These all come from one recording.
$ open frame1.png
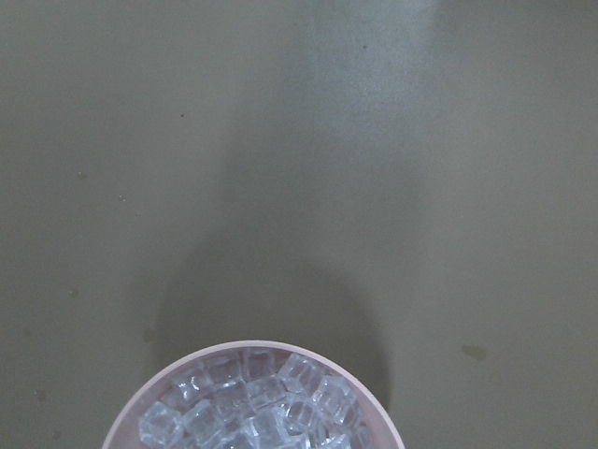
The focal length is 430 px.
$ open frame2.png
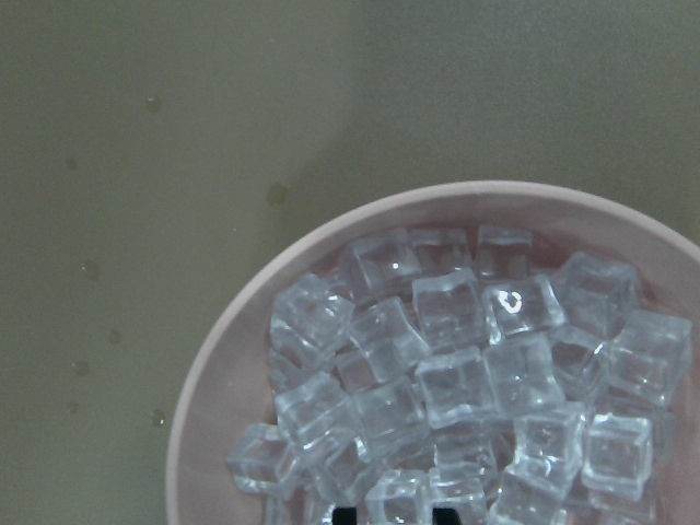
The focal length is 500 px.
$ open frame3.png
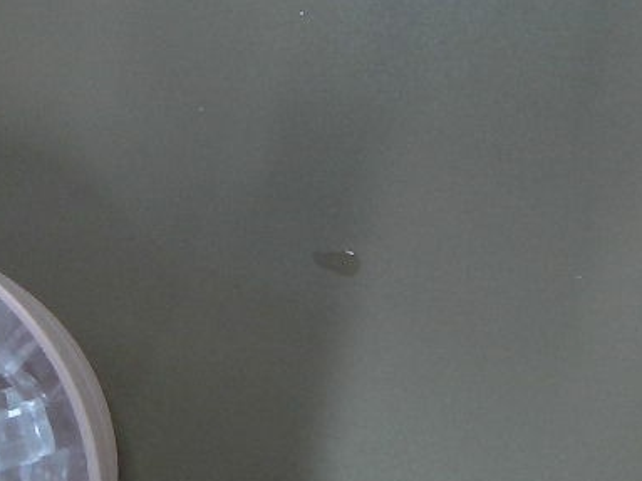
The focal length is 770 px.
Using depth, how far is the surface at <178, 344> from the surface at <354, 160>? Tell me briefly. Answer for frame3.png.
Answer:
I'd say 118 millimetres.
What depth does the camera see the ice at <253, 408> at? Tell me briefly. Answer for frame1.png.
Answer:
Roughly 305 millimetres.
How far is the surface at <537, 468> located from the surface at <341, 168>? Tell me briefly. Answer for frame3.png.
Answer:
The distance is about 164 millimetres.
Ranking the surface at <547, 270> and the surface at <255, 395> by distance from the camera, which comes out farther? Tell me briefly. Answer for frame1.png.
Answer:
the surface at <547, 270>
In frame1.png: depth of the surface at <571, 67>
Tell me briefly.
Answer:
Somewhere near 393 millimetres.
